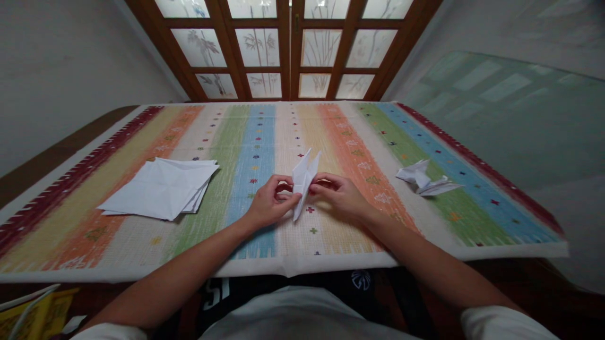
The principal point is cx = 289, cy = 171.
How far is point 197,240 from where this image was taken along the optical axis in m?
0.319

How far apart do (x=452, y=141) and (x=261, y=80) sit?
6.775 ft

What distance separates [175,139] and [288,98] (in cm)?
199.1

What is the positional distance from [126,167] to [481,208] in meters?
1.012

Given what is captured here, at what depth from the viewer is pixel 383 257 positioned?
29.9 cm

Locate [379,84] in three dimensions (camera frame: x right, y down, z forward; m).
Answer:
(1.118, -1.431, 1.827)

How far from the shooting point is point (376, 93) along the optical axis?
1.944m

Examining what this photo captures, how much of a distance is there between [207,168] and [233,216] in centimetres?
20.2

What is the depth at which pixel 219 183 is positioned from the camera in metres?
0.416

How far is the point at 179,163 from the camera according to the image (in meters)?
0.444

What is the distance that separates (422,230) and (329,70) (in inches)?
87.96

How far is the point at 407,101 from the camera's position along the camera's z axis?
1.793 m

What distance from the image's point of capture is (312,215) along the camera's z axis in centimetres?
35.4

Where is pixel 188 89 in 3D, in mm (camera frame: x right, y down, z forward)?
(-1302, -1382, 1886)

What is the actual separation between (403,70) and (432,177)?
6.637 feet

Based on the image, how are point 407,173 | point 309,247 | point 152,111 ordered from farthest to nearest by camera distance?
point 152,111 > point 407,173 > point 309,247

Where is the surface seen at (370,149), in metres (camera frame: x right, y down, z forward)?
(0.284, -0.101, 0.516)

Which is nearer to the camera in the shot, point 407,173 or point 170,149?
point 407,173

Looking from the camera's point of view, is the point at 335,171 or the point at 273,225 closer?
the point at 273,225

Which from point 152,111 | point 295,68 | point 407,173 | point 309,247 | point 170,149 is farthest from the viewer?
point 295,68

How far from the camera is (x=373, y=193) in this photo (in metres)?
0.398

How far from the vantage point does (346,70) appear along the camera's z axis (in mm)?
1696

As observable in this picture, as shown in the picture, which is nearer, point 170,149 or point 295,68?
point 170,149
